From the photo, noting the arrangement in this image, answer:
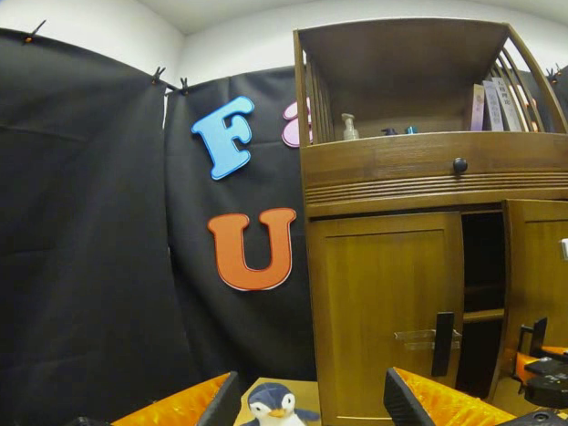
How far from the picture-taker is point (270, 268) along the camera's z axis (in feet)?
3.040

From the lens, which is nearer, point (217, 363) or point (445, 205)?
point (445, 205)

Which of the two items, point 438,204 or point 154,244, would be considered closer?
point 438,204

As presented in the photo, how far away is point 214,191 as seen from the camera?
3.323 feet

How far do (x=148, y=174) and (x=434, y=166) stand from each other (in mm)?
864

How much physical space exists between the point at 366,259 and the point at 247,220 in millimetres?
560

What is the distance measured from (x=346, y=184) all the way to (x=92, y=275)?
0.747 m

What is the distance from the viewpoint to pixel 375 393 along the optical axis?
45.2 cm

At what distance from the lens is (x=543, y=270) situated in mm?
333

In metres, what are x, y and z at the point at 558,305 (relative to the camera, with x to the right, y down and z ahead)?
(0.472, 0.163, 0.311)

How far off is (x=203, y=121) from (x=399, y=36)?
76.1cm

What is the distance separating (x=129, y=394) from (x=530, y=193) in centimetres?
118.2

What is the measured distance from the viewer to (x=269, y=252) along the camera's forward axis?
0.941 m

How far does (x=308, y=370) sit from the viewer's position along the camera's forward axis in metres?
0.867

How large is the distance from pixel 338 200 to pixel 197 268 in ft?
2.124

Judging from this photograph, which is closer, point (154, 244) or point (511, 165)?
point (511, 165)

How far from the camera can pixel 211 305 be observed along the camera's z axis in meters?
0.944

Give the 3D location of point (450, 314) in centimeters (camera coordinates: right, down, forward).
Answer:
(28.3, 19.1, 40.9)

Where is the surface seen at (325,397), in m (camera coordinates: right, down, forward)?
(0.076, 0.429, 0.485)

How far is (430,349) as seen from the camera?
0.425 meters

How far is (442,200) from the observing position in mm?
438
